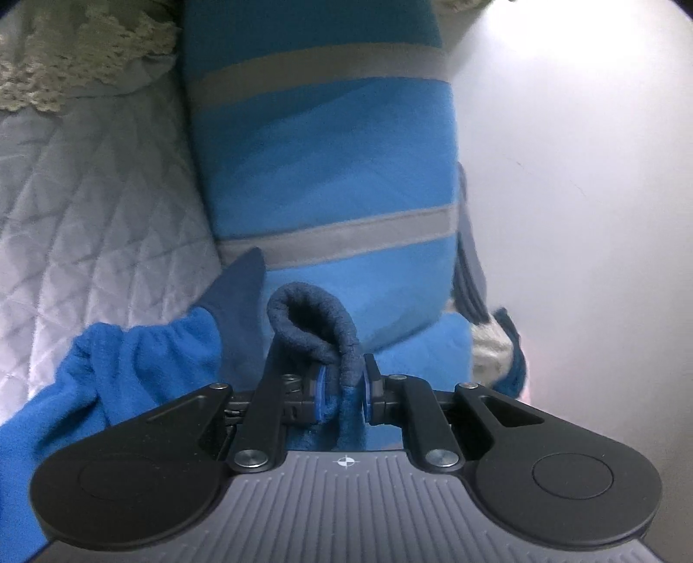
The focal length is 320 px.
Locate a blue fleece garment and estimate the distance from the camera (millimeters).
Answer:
[131,360], 166 millimeters

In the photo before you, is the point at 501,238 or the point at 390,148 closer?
the point at 390,148

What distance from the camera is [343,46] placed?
26.9 cm

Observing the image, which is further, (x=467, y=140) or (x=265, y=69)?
(x=467, y=140)

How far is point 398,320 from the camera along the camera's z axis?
44.3 cm

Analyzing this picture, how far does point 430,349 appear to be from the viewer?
489mm

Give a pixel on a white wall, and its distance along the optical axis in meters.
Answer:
(584, 194), 0.640 meters

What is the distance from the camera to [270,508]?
4.6 cm

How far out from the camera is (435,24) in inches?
11.59

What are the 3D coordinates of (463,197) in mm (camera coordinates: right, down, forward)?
(240, -188, 600)

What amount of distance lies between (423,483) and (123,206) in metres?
0.290

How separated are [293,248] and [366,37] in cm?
26.0

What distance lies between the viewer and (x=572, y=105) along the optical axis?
56.0 cm

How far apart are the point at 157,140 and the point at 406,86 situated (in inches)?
11.03

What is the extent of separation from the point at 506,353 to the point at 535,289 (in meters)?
0.241

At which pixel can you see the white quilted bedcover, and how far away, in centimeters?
(86, 208), 18.1 centimeters

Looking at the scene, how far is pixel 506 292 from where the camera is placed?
0.765 metres

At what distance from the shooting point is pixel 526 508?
40 millimetres

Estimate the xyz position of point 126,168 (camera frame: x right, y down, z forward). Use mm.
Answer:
(-197, -110, 225)

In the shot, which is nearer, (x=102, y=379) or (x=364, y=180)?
(x=102, y=379)

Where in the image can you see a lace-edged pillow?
(79, 64)
